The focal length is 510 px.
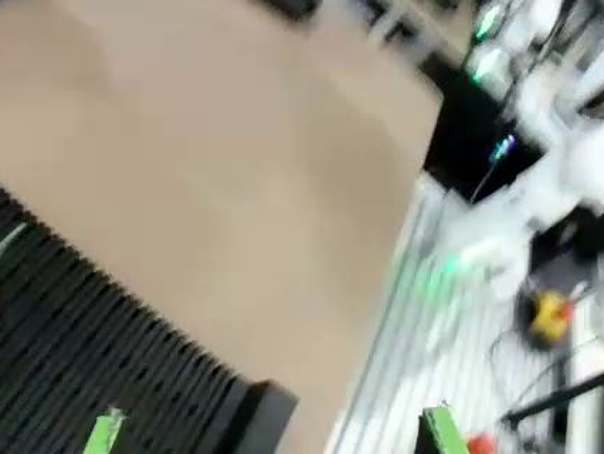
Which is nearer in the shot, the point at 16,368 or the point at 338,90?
the point at 16,368

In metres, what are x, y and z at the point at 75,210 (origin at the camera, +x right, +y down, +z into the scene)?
(-0.200, -0.018, 0.427)

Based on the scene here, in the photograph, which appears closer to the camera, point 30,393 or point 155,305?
point 30,393

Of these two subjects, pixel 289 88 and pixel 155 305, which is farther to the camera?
pixel 289 88

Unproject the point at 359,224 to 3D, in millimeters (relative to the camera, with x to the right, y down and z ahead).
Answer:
(73, -3, 650)

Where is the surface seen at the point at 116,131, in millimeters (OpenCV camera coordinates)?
(-191, -103, 507)

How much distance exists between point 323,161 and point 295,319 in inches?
10.10

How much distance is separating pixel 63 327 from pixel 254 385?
0.16m

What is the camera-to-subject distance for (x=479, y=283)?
98.0cm

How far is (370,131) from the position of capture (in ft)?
2.64

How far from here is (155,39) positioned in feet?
2.07

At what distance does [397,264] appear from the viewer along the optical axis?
90.2 cm

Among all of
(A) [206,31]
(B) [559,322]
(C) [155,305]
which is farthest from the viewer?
(B) [559,322]

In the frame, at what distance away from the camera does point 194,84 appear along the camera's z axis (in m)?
0.62

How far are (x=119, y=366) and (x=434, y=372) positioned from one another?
23.18 inches

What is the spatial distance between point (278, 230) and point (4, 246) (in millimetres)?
293

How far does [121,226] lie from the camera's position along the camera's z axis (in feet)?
1.47

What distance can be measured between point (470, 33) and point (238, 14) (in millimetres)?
1686

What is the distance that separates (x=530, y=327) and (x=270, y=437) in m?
0.85

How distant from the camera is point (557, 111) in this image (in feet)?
7.59

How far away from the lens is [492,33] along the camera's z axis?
6.734 feet

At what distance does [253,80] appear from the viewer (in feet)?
2.30

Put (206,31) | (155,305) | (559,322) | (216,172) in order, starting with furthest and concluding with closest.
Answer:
(559,322), (206,31), (216,172), (155,305)
